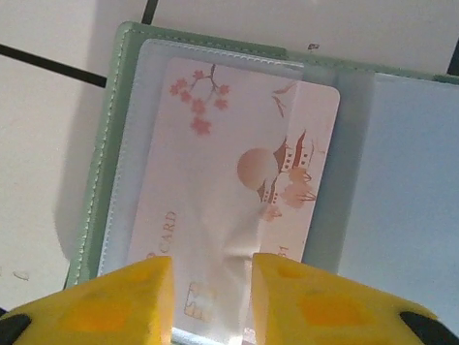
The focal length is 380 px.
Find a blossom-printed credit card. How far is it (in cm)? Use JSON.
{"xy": [240, 139], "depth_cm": 12.8}
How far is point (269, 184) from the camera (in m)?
0.126
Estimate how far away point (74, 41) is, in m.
0.144
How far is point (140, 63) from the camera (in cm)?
13.7
